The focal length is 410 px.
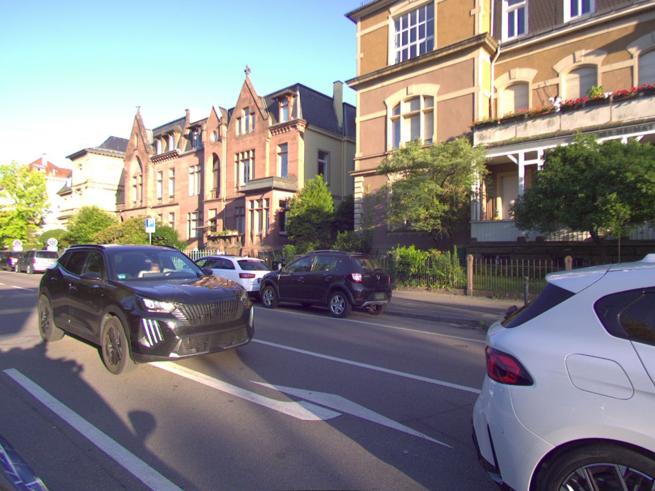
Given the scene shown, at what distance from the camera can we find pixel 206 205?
110ft

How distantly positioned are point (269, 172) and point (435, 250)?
55.4ft

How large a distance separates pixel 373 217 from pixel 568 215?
1099 centimetres

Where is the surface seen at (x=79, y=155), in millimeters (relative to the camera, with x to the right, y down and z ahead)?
(-31218, -11023, 51065)

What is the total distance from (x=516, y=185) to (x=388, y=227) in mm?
6292

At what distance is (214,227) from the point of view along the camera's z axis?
3387 centimetres

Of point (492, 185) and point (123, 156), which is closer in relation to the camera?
point (492, 185)

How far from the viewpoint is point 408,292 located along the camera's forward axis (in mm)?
15109

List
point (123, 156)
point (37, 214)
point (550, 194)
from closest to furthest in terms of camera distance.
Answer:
1. point (550, 194)
2. point (123, 156)
3. point (37, 214)

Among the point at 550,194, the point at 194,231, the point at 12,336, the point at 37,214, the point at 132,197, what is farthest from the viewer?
the point at 37,214

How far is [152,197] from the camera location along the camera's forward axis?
40.7 m

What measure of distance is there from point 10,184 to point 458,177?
67.6 m

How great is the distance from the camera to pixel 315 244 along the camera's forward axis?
23.9m

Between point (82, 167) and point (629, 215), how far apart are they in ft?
189

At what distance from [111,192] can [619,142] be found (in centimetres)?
5464

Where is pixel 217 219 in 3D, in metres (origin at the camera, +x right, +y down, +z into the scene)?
(-8.78, -1.99, 32.44)

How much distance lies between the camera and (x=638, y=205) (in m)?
10.8

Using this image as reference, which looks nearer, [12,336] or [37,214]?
[12,336]

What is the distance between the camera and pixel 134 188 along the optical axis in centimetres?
4327

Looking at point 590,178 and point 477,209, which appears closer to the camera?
point 590,178

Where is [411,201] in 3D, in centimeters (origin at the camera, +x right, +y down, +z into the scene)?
(358, -181, 1751)

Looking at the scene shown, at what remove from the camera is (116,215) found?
1776 inches

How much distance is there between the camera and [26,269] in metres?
27.1
